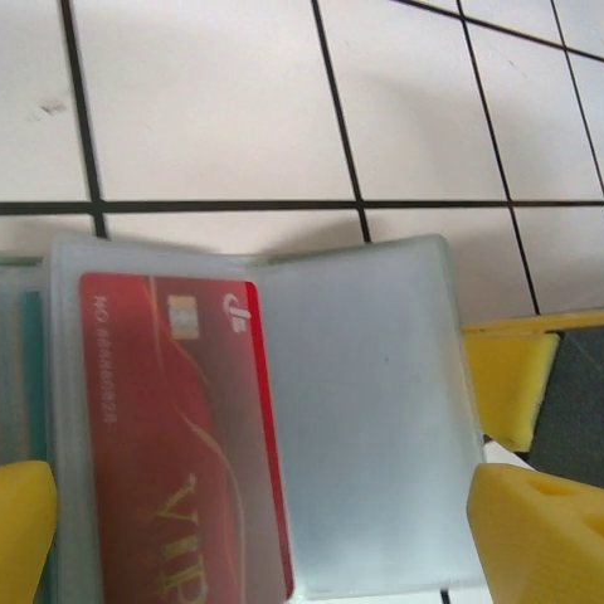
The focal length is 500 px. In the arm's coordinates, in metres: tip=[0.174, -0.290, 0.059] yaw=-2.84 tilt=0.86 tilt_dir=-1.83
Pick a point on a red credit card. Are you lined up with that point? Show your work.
Red credit card: at (178, 427)
Spot straight below the gripper: (198, 473)
Gap right in the image ≈ -0.006 m
Gap up in the image ≈ 0.010 m
Image right, in the arm's axes = (cos(yaw), sin(yaw)) = (cos(-2.84), sin(-2.84)) = (-0.955, -0.297)
Image up, in the arm's axes = (-sin(yaw), cos(yaw)) = (0.297, -0.955)
Move = gap right × image right + gap up × image up = -0.006 × (-0.955, -0.297) + 0.010 × (0.297, -0.955) = (0.009, -0.008) m
Target = tip + move = (0.174, -0.290) + (0.009, -0.008) = (0.183, -0.298) m
Distance to move = √(0.009² + (-0.008)²) = 0.012 m
Lined up (within 0.02 m)? 0.012 < 0.02, so yes
